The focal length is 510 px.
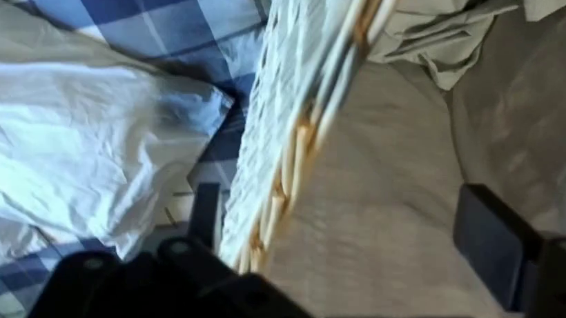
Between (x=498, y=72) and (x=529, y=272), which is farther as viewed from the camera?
(x=498, y=72)

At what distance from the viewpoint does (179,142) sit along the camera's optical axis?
2.748 feet

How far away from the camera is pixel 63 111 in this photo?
2.455 feet

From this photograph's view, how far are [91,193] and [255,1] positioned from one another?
42.8cm

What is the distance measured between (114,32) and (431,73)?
17.85 inches

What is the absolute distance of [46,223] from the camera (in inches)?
36.02

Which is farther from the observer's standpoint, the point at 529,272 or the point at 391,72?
the point at 391,72

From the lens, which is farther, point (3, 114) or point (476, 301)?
point (3, 114)

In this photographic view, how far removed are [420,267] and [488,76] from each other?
0.251 meters

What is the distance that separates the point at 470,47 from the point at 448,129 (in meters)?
0.102

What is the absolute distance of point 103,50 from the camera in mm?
745

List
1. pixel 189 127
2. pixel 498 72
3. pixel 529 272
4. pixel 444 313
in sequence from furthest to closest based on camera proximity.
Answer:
pixel 189 127 → pixel 498 72 → pixel 444 313 → pixel 529 272

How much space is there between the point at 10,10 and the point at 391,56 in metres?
0.538

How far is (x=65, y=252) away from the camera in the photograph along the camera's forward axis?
1.147 metres

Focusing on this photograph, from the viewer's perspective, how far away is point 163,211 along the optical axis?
1.026m

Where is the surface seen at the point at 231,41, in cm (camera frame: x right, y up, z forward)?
(-7.8, 17.7, 75.5)

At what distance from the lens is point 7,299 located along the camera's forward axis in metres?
1.314

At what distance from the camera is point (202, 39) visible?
75.1 cm

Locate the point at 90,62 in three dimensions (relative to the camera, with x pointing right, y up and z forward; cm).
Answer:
(-29.0, 14.5, 73.7)

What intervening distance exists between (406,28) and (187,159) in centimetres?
43.5

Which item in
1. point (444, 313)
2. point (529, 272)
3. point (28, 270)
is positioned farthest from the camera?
point (28, 270)

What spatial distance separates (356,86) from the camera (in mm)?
667

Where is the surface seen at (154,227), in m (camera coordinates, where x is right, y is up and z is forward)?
(-0.274, -0.146, 1.063)
